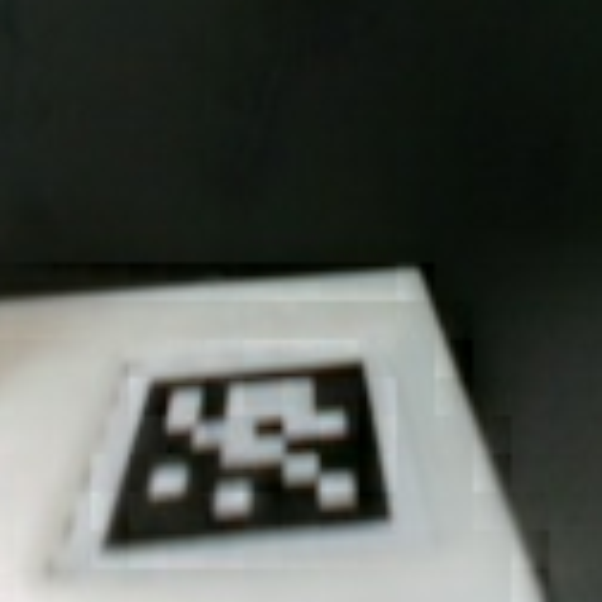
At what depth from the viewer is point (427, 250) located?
0.296ft

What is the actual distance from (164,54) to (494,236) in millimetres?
41

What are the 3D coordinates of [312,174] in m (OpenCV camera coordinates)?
(0.001, -0.008, 0.088)

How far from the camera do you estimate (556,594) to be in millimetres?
98

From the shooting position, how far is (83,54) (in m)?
0.086

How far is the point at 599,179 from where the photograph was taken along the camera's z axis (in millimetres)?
89

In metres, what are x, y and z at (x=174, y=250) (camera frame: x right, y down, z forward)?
(-0.015, -0.003, 0.090)

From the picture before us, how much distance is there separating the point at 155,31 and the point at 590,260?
5.4cm

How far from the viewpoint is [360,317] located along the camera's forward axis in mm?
82

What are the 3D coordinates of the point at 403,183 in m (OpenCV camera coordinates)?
(0.012, -0.008, 0.089)

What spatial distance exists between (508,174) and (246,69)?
3.2 cm

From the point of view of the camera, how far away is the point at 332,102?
87 millimetres

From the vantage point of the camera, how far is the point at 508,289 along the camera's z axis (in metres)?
0.091

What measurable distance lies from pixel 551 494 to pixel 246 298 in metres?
0.042

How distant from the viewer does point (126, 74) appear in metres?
0.086

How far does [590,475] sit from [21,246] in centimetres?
7.1

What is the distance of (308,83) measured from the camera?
8.7cm
